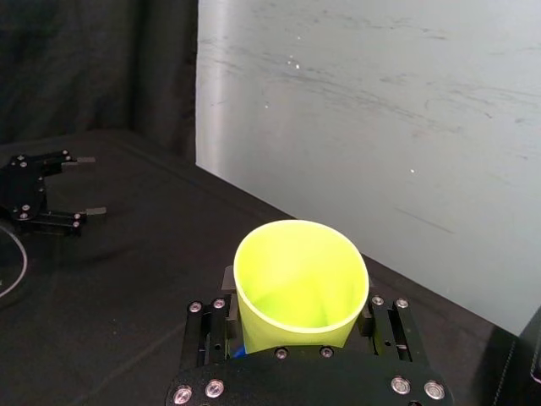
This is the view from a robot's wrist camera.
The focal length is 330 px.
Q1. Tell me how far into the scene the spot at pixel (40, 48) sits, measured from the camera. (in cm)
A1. The camera is 62.7 cm from the spot at pixel (40, 48).

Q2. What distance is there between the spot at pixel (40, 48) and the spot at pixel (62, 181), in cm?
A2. About 28.3 cm.

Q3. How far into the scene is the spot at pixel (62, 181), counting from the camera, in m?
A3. The depth is 0.554 m.

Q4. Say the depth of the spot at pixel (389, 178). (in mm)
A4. 685 mm or so.

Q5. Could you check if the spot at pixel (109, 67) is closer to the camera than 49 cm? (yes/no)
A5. No

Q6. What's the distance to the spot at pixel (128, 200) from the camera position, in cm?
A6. Its depth is about 52.8 cm.

